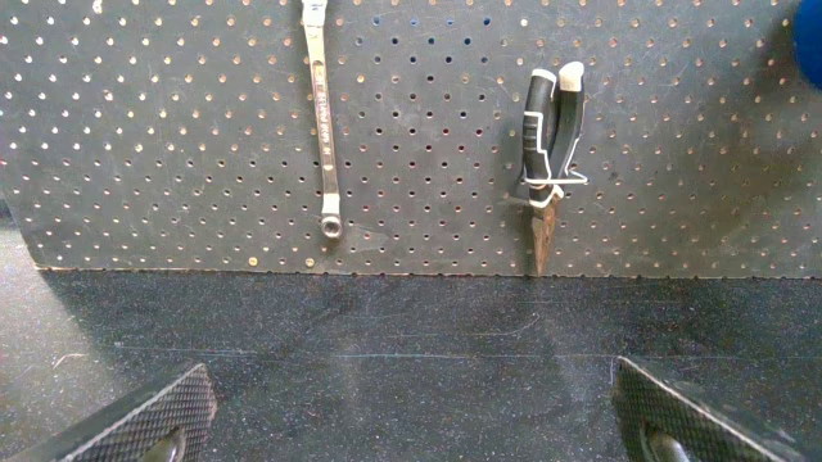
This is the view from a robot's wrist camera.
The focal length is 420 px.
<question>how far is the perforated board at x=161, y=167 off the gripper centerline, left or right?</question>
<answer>Left: 22 centimeters.</answer>
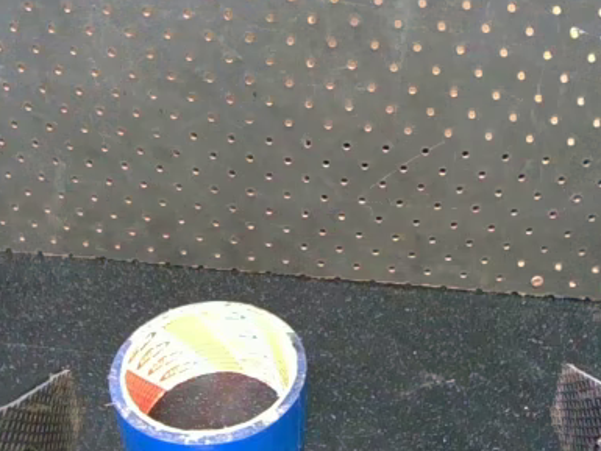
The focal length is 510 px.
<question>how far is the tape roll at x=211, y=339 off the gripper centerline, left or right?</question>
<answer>Left: 6 centimeters.</answer>
